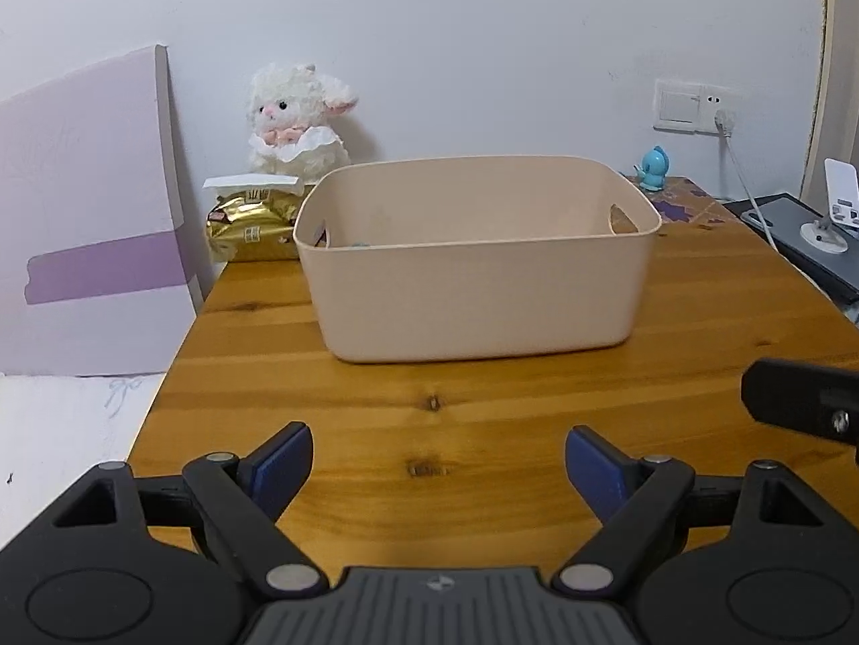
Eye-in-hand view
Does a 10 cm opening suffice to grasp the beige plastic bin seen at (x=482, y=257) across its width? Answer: nope
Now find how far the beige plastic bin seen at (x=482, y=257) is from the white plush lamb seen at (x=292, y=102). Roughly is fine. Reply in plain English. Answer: distance from the white plush lamb seen at (x=292, y=102) to the beige plastic bin seen at (x=482, y=257) is roughly 42 cm
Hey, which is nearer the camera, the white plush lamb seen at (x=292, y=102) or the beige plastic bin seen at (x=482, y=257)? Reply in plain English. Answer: Checking the white plush lamb seen at (x=292, y=102) against the beige plastic bin seen at (x=482, y=257), the one with less depth is the beige plastic bin.
